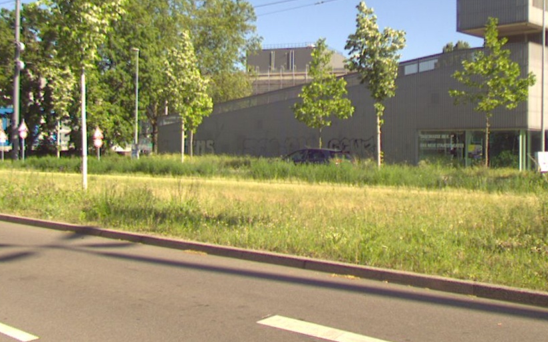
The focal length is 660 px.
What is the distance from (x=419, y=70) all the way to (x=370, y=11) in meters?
21.9

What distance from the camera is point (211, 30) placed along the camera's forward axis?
77.1 metres

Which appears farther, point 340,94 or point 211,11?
point 211,11

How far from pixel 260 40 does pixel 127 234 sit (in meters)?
66.8

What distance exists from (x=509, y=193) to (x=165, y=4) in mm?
65374

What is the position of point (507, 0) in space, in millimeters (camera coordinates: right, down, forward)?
(13693, -9656, 37922)

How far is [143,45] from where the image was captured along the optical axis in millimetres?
61497

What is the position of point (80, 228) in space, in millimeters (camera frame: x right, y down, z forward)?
(-3103, 884, 10816)

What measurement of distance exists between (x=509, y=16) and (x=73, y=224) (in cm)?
3312

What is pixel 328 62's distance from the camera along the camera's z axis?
41.4m

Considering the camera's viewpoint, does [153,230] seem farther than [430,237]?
Yes

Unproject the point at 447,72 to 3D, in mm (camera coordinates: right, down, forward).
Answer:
(10905, -6005, 40899)

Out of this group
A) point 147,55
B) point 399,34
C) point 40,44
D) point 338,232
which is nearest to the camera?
point 338,232

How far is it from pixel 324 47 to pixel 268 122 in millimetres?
12396

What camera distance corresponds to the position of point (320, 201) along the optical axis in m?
14.7

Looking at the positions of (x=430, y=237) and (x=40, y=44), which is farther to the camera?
(x=40, y=44)

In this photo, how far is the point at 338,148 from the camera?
47.5m

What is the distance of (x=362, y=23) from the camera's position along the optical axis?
21.1 meters

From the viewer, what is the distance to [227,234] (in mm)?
9405

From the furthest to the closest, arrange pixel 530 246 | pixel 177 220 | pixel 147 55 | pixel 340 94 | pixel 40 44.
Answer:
pixel 40 44
pixel 147 55
pixel 340 94
pixel 177 220
pixel 530 246

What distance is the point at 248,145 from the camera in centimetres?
5441

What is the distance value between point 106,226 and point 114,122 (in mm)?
48953

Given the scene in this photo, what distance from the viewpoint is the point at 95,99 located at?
186ft
